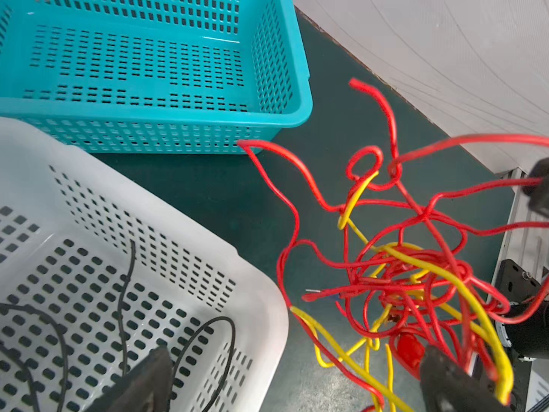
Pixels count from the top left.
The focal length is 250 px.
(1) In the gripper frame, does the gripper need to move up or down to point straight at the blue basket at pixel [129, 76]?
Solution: up
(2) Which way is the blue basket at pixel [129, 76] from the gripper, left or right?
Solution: left
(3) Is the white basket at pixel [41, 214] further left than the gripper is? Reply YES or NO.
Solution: YES
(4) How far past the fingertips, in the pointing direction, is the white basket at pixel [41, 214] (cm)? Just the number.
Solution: 14.5
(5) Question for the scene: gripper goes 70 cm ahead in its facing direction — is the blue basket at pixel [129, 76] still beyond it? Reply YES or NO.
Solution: NO
